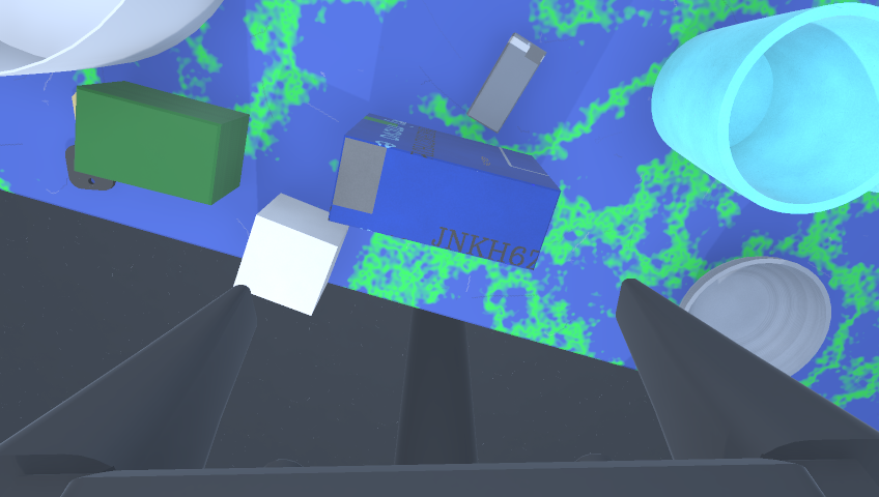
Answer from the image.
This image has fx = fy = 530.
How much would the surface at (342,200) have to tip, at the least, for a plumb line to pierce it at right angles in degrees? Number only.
0
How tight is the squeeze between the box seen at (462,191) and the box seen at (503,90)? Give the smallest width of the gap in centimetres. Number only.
1
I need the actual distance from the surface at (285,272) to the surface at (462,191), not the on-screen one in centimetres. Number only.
12
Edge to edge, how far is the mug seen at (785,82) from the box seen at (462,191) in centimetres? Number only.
7
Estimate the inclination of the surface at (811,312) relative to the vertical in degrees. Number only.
23
